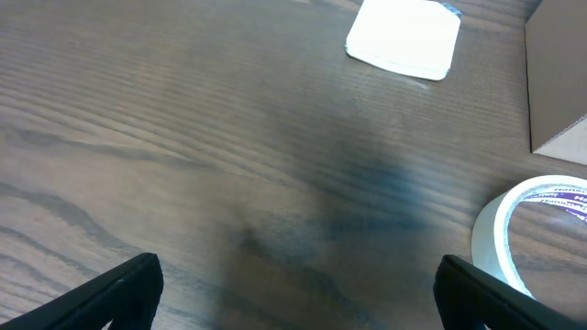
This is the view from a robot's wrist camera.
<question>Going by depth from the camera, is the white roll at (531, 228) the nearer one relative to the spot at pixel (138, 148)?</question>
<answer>yes</answer>
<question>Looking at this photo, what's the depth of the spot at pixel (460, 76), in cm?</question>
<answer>23.1 cm</answer>
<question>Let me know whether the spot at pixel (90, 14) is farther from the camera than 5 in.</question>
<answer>yes</answer>
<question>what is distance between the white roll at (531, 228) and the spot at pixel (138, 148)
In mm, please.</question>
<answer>259 mm</answer>
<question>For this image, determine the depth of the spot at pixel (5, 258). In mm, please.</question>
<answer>176 mm</answer>
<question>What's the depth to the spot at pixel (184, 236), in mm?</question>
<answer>180 mm</answer>
